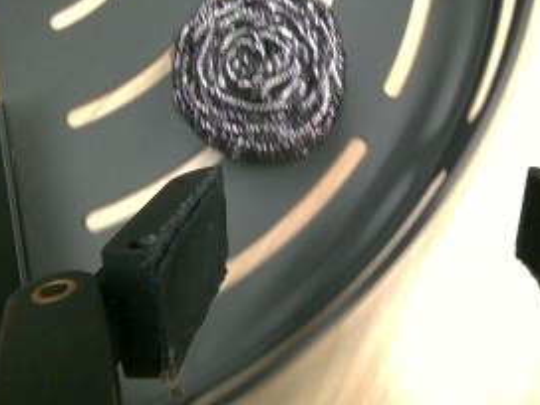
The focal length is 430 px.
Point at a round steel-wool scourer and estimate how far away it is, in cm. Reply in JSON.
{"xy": [257, 68], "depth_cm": 13.1}
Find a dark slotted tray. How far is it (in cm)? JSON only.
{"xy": [402, 141], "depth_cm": 17.2}
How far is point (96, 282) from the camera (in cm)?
6.4
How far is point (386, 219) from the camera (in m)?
0.166
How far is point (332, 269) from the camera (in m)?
0.161
